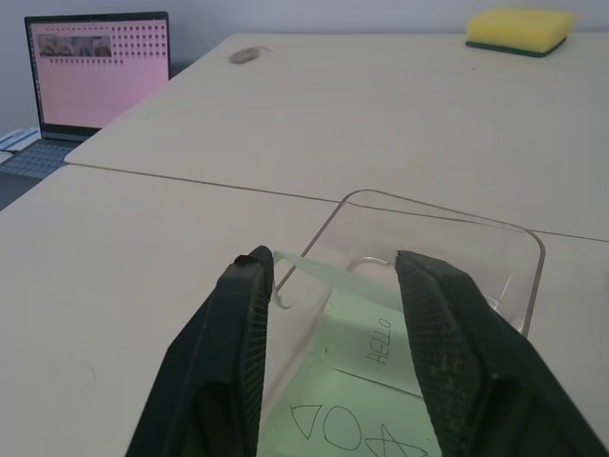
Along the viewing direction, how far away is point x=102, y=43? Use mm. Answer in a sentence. From where the picture was taken, point x=102, y=43 is about 726 millimeters away.
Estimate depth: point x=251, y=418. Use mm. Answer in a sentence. The camera sees point x=251, y=418 at a depth of 69 millimeters.
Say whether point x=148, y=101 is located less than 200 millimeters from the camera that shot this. No.
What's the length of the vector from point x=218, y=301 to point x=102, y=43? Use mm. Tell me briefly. Straight-line distance, point x=218, y=301 to point x=102, y=43: 851 millimeters.
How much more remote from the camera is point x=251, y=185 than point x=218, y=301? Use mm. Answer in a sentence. The front-to-back separation from point x=218, y=301 back to point x=251, y=185 is 260 millimeters.
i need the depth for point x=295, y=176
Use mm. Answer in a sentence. From where the picture was taken, point x=295, y=176 is about 332 millimeters away.
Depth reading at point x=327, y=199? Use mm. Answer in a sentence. From the lens, point x=327, y=199 is about 300 millimeters away.
